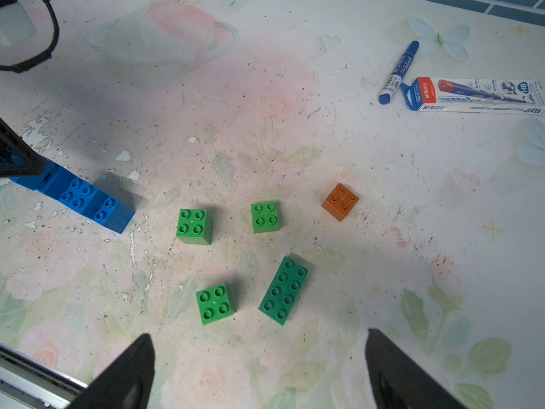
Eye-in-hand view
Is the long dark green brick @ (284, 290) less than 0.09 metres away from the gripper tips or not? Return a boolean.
False
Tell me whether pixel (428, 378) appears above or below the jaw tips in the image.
Pixel (428, 378) appears below the jaw tips in the image.
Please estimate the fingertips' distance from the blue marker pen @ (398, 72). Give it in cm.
About 41.0 centimetres.
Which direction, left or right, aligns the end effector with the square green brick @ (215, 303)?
From what I can see, left.
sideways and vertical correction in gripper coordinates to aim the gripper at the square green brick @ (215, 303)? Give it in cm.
The alignment correction needed for the square green brick @ (215, 303) in the gripper's own frame is 4.1 centimetres left and 10.5 centimetres down.
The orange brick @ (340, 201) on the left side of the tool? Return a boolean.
False
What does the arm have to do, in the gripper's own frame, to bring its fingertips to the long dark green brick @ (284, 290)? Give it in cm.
It's 3.2 centimetres right, 10.9 centimetres down and 13.4 centimetres forward in the gripper's frame.
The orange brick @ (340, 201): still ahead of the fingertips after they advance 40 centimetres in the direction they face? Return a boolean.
False
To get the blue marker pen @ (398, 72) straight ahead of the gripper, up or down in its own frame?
In the gripper's own frame, the vertical direction toward the blue marker pen @ (398, 72) is up.
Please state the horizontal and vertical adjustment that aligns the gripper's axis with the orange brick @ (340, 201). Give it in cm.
The in-plane displacement from the gripper axis to the orange brick @ (340, 201) amounts to 10.5 centimetres right and 4.0 centimetres down.
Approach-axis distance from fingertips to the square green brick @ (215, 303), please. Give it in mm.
112 millimetres more.
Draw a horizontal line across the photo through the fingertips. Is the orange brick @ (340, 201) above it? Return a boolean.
True.
